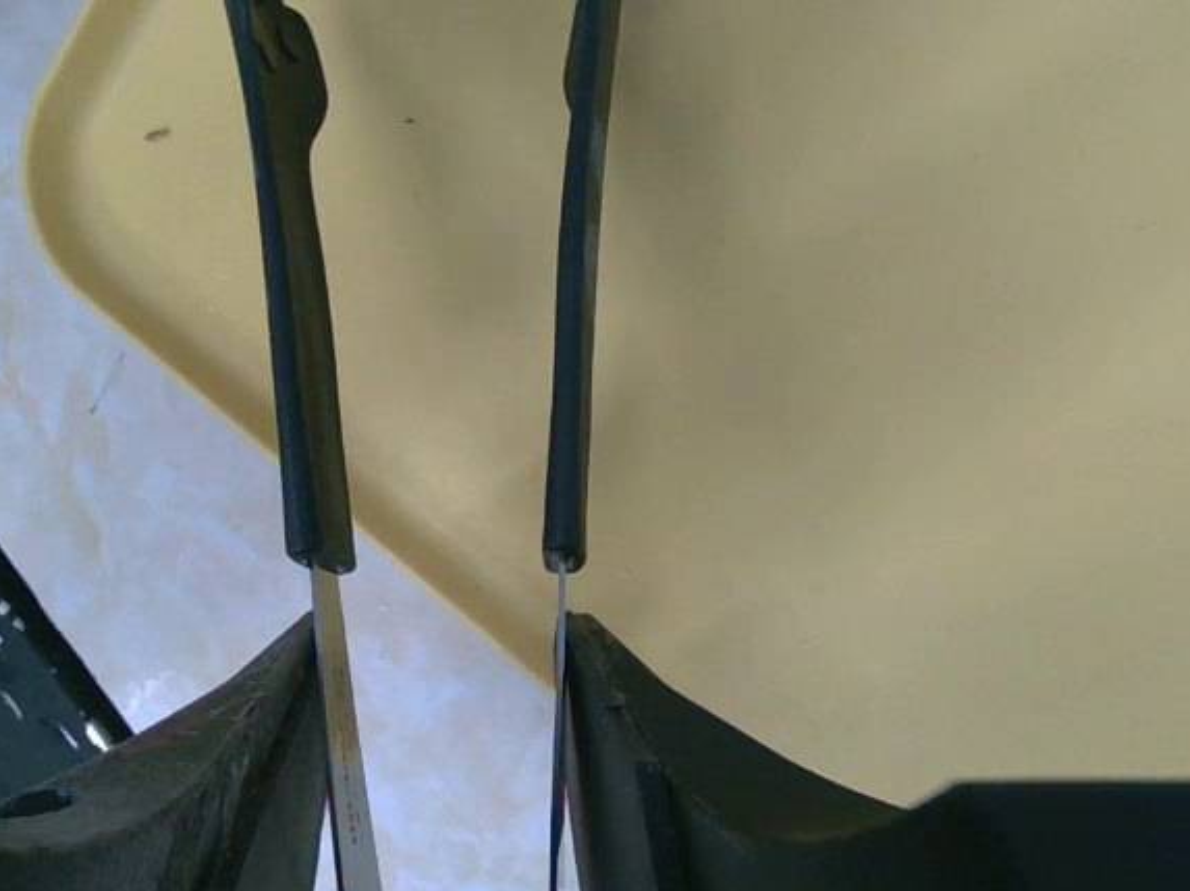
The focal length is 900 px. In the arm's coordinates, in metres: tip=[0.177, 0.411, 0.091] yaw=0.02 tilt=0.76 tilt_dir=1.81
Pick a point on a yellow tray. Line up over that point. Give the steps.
Yellow tray: at (945, 416)
Spot straight below the gripper: (516, 555)
Error right in the picture ≈ 0.093 m
Error up in the picture ≈ 0.034 m
Picture right, in the arm's axes = (cos(yaw), sin(yaw)) = (cos(0.02), sin(0.02)) = (1.000, 0.020)
Picture up, in the arm's axes = (-sin(yaw), cos(yaw)) = (-0.020, 1.000)
Move = error right · picture right + error up · picture up = 0.093 · (1.000, 0.020) + 0.034 · (-0.020, 1.000) = (0.092, 0.036) m
New position = tip + move = (0.177, 0.411) + (0.092, 0.036) = (0.269, 0.447) m
Length of the move = √(0.092² + 0.036²) = 0.099 m
Lined up to begin with (within 0.02 m)? 0.099 ≥ 0.02, so no
